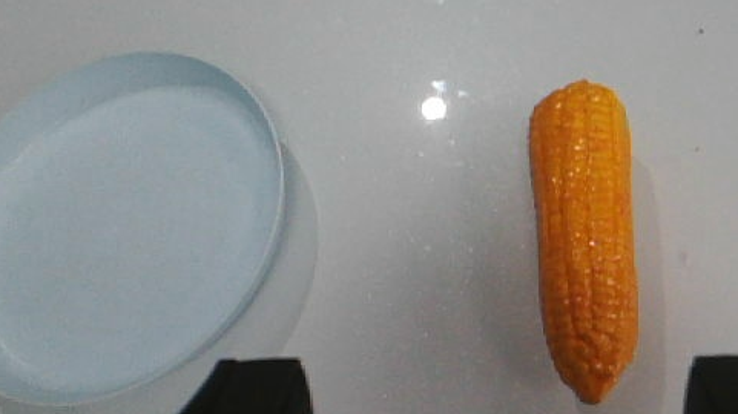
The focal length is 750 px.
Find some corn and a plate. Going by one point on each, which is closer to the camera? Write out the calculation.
Corn: at (579, 126), depth: about 31.1 cm
Plate: at (138, 169), depth: about 39.7 cm
Comparison: 31.1 < 39.7
Closer: corn
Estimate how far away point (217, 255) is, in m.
0.369
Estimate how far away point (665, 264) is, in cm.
33.2
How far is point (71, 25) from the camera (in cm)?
44.5
